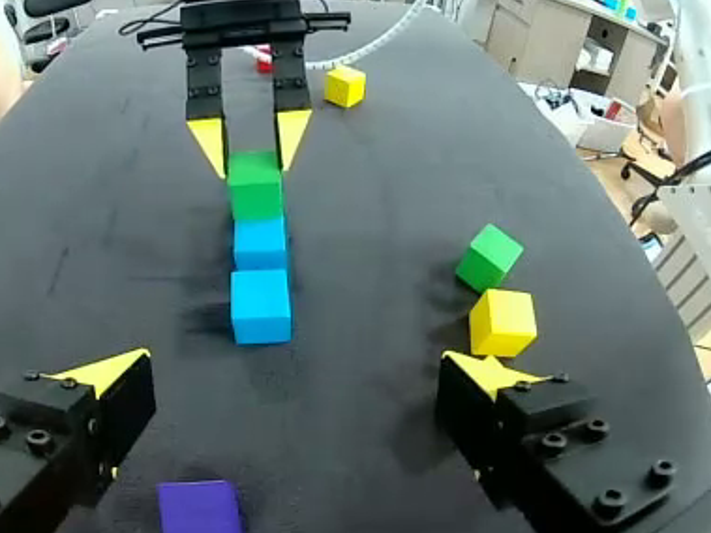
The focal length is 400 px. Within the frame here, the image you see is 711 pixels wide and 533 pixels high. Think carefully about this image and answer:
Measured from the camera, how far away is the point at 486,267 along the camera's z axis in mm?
246

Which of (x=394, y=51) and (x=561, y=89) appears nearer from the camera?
(x=394, y=51)

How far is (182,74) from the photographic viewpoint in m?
0.394

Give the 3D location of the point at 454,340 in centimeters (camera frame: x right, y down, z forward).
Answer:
(6.2, 4.7, 23.9)

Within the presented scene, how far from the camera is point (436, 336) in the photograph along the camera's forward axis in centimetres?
23.9

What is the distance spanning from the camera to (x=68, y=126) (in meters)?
0.313

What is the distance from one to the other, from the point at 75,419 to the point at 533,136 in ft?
1.535

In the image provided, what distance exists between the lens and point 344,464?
0.185 m

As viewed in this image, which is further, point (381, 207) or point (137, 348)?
point (381, 207)

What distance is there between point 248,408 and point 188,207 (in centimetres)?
15.8

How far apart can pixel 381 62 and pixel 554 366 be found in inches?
16.15

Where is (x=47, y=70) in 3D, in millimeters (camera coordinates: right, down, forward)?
(-436, -272, 386)

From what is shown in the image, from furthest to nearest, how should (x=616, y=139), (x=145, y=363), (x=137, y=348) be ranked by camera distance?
(x=616, y=139) > (x=137, y=348) > (x=145, y=363)

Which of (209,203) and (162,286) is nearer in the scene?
(162,286)

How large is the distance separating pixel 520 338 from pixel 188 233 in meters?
0.226

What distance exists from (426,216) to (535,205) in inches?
4.50

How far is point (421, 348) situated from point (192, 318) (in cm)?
13.8

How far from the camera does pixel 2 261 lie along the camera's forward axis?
20.9cm

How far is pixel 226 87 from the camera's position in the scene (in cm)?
38.3

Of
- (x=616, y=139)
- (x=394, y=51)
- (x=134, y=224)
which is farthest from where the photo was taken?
(x=616, y=139)

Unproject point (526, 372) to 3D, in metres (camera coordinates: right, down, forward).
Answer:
(0.110, 0.069, 0.230)

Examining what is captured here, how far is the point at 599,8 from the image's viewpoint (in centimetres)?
155.1

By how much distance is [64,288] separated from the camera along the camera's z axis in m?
0.212
